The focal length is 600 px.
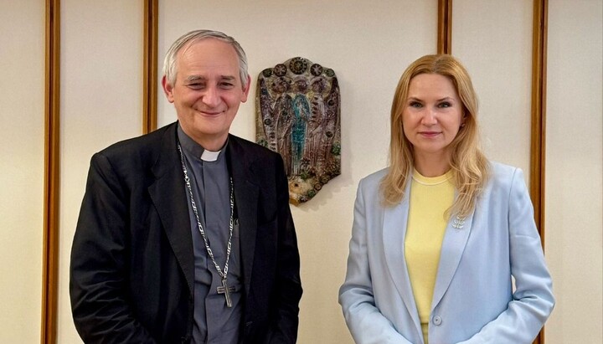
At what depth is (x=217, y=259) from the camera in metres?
1.82

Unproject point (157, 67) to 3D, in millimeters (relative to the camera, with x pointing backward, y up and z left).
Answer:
(-2574, 446, 615)

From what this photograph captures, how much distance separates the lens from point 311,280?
267cm

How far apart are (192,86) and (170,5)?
0.94 metres

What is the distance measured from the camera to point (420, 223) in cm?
194

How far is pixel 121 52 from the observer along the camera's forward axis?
257cm

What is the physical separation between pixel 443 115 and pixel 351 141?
771 millimetres

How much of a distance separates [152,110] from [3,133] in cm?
62

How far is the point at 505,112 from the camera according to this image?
264cm

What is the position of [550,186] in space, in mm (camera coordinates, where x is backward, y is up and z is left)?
(-2660, -63, -1096)

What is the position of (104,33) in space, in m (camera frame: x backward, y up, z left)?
(-2.56, 0.59, 0.83)

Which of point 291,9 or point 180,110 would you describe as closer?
point 180,110

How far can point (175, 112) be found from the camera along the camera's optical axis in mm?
2600

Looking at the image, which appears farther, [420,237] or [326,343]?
[326,343]

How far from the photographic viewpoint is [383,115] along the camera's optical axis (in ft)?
8.66

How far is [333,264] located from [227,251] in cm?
93

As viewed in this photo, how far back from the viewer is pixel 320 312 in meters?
2.67

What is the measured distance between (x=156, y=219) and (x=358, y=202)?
70 centimetres

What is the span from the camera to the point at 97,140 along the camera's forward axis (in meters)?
2.57

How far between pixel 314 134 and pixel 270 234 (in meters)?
0.76

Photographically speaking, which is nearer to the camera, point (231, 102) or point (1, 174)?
point (231, 102)
